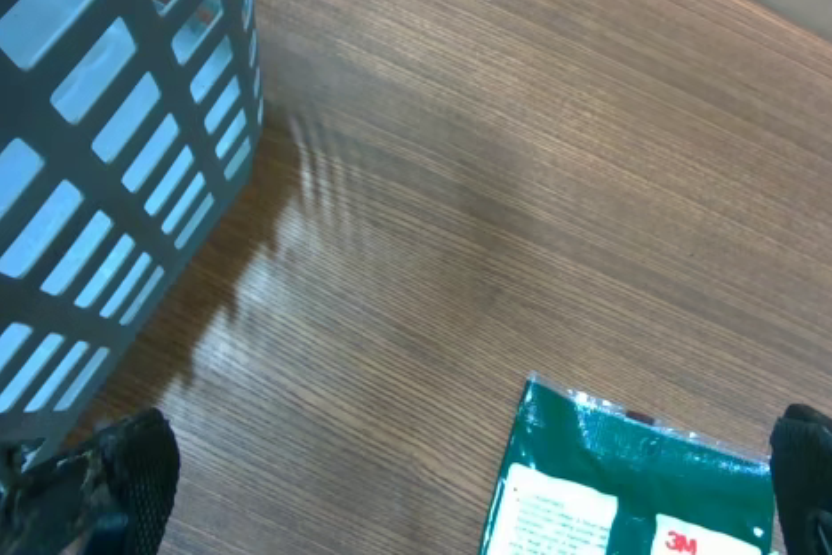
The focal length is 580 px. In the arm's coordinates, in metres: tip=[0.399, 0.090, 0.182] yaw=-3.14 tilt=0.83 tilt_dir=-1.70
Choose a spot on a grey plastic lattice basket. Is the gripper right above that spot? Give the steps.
Grey plastic lattice basket: pixel (88, 102)
Spot straight below the gripper: (414, 452)
Offset right in the image ~ -0.095 m
Offset up in the image ~ 0.080 m
Image right, in the arm's axes = (cos(yaw), sin(yaw)) = (cos(-3.14), sin(-3.14)) = (-1.000, -0.002)
Image up, in the arm's axes = (-sin(yaw), cos(yaw)) = (0.002, -1.000)
Move = offset right * image right + offset up * image up = -0.095 * (-1.000, -0.002) + 0.080 * (0.002, -1.000) = (0.095, -0.080) m
Target = tip + move = (0.399, 0.090) + (0.095, -0.080) = (0.494, 0.010) m
Length of the move = sqrt(0.095**2 + (-0.080)**2) = 0.124 m
Lined up (within 0.02 m)? 0.124 >= 0.02, so no
